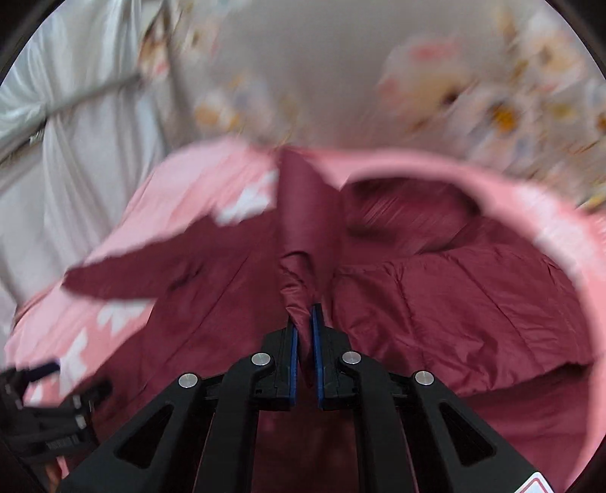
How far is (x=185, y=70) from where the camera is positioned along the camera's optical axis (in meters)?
0.459

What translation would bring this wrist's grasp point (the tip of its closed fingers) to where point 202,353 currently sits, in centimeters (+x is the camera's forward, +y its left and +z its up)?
(7.1, 10.2, -6.1)

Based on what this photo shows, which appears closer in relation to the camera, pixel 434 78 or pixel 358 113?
pixel 434 78

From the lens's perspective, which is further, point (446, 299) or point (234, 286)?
point (234, 286)

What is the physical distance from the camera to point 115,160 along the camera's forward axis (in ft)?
1.558

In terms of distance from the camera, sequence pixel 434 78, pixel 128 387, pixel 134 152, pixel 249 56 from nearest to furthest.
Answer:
1. pixel 128 387
2. pixel 434 78
3. pixel 249 56
4. pixel 134 152

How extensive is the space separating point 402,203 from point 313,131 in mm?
323

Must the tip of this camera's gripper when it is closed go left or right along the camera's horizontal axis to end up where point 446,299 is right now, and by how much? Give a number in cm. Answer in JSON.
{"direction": "right", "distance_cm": 12.7}

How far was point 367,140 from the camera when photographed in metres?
0.487

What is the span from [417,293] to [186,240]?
345 mm

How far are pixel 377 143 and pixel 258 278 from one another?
1.366 ft

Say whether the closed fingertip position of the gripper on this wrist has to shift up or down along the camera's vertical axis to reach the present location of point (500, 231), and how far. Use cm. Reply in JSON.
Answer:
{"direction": "up", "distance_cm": 6.6}

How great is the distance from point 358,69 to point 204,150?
0.475 m

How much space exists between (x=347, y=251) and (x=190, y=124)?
678 mm

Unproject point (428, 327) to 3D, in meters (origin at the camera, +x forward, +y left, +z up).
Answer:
(0.164, -0.099, -0.059)

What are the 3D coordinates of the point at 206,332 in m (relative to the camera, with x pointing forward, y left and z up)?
(0.221, 0.103, -0.082)

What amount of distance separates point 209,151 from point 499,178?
74.5cm

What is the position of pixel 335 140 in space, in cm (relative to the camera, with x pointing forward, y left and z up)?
(52.8, -7.3, 27.7)

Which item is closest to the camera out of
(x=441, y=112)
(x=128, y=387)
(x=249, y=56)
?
(x=128, y=387)

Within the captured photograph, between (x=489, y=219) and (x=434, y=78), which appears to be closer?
(x=489, y=219)

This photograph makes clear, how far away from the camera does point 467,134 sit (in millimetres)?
357

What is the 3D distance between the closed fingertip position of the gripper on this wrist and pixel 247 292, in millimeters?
145

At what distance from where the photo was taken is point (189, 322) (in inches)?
9.20

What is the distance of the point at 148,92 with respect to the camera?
47.6 cm

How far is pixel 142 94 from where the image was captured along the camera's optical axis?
1.513 feet

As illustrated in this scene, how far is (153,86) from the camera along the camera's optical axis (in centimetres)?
44.7

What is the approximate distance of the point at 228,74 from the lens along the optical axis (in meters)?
0.460
